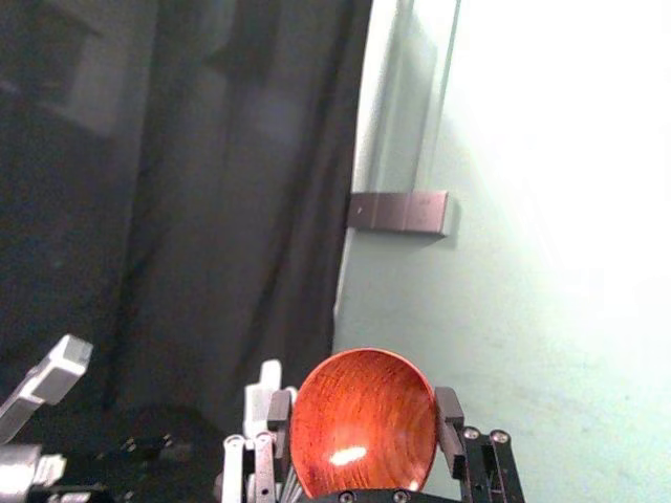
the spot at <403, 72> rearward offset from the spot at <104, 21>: 28.7 cm
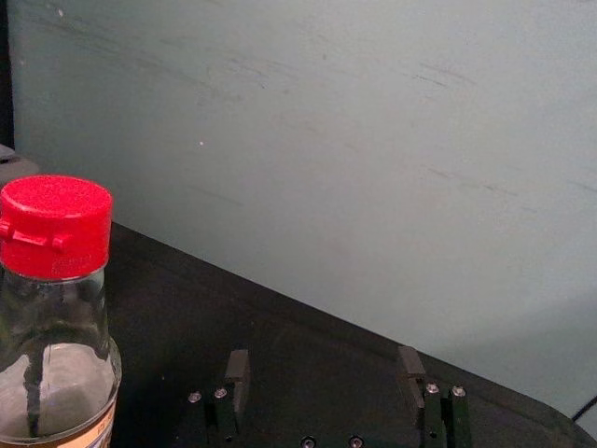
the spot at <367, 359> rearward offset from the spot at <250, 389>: 6.6 cm
